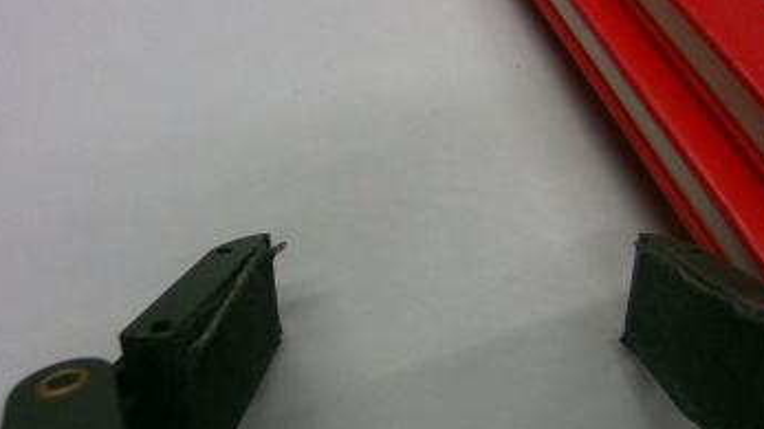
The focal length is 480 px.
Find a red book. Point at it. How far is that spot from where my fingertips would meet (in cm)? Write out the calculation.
Where the fingertips would meet: at (457, 258), depth ≈ 11.4 cm
Red book: at (613, 47), depth ≈ 11.8 cm
Ahead = object depth - fingertip depth = 11.8 - 11.4 = 0.4 cm
Right of the fingertips ≈ 3.9 cm
Down from the fingertips ≈ -5.2 cm
Total distance = √(ahead² + right² + down²) = √(0.4² + 3.9² + (-5.2)²) = 6.5 cm
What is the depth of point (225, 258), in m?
0.080
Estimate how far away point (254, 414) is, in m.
0.097
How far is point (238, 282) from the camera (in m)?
0.075
